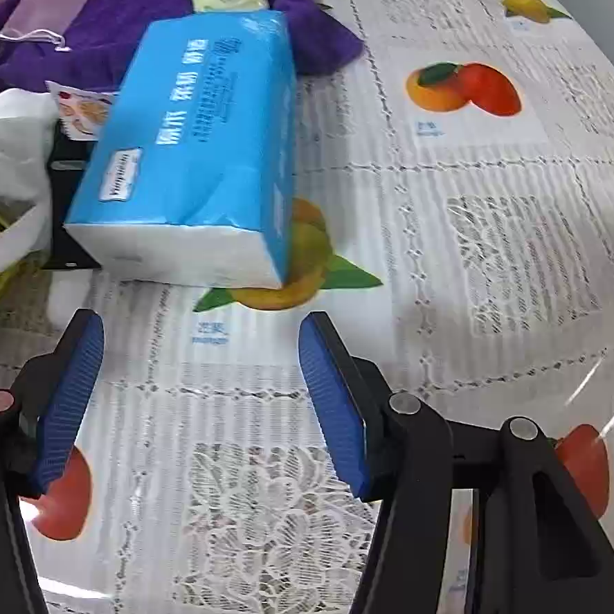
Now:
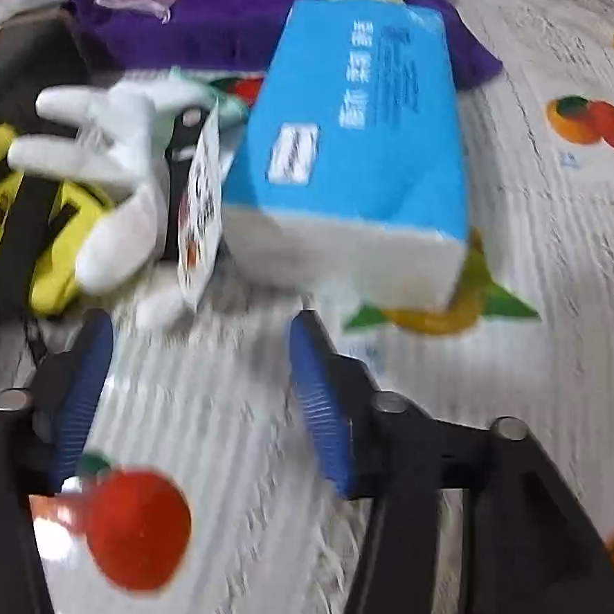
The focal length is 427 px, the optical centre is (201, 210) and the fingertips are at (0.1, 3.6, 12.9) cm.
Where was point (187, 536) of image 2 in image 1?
[90, 492]
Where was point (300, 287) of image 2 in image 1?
[158, 279]
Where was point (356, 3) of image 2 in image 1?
[201, 17]
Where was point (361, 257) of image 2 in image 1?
[183, 251]
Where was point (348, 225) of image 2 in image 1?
[159, 228]
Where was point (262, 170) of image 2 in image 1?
[96, 191]
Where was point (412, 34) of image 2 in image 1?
[241, 44]
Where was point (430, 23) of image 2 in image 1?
[265, 28]
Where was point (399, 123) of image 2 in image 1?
[208, 134]
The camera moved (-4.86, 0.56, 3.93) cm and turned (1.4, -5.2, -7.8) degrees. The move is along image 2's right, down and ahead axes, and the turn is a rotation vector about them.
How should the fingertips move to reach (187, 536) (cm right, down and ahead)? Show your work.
Match in image 1: (90, 492)
Lens distortion: too large to triangulate
Depth by eye ≈ 12.3 cm
Right of the camera ≈ -0.5 cm
Down from the camera ≈ 12.0 cm
Offset = (right, down, depth) - fingertips = (-0.5, 12.0, 12.3) - (0.1, 3.6, 12.9) = (-0.6, 8.4, -0.6) cm
If I closed now, would that point be between the fingertips? no
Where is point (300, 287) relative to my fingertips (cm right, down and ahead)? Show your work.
Match in image 1: (158, 279)
Lens distortion: small
With the camera's turn undone = (158, 279) rotated by (-1.4, 5.2, 7.8) degrees = (187, 285)
Shift in x = 187 - 300 = -113 px
Pixels from centre = 187 - 201 = -14 px
Depth = (focal length * move right - pixels from centre * move ahead) / shift = (427 * (-4.86) - (-14) * 3.93) / (-113) = (-2075.22 - (-55.02)) / (-113) = -2020.2 / (-113) = 17.9 cm
Right of the camera ≈ 4.3 cm
Down from the camera ≈ 3.3 cm
Offset = (right, down, depth) - fingertips = (4.3, 3.3, 17.9) - (0.1, 3.6, 12.9) = (4.2, -0.3, 5.0) cm
If I closed now, would that point be between the fingertips? no
